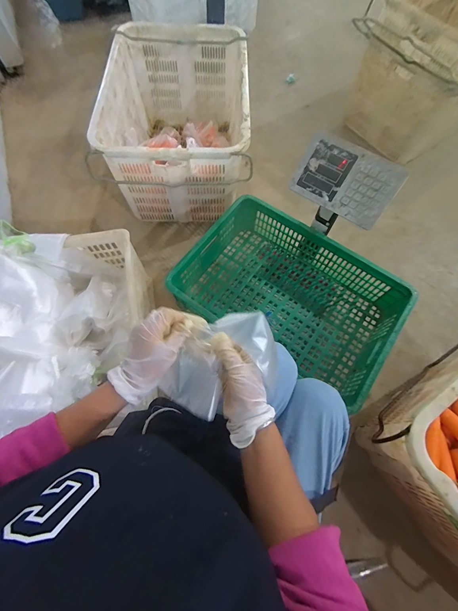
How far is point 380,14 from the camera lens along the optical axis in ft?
3.26

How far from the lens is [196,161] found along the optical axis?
831 millimetres

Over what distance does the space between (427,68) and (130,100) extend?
109.5 cm

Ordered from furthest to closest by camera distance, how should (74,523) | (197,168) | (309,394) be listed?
(197,168)
(309,394)
(74,523)

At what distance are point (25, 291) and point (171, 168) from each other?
535 millimetres

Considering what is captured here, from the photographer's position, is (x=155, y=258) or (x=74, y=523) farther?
(x=155, y=258)

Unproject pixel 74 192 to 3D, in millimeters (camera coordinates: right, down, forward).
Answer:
(-669, -489, 1185)

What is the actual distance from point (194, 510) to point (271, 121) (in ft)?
5.30

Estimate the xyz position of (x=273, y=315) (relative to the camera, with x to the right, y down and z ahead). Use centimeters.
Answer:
(14.0, 3.1, 86.7)

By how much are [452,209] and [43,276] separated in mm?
1600

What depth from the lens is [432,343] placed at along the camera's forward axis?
942 millimetres

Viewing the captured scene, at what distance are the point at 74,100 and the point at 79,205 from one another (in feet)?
2.66

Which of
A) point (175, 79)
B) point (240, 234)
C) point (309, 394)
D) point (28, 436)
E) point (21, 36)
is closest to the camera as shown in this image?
point (28, 436)

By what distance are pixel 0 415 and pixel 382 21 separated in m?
1.64

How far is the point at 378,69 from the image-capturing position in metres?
1.10

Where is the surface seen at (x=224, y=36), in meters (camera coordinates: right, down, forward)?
(-0.016, -1.030, 1.048)

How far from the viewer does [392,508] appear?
814 mm

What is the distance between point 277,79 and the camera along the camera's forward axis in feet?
4.90

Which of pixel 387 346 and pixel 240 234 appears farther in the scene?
pixel 240 234

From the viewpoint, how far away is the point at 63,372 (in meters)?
0.62

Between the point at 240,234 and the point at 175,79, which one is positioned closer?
the point at 240,234

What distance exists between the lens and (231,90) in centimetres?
120.5

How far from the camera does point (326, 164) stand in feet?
2.26
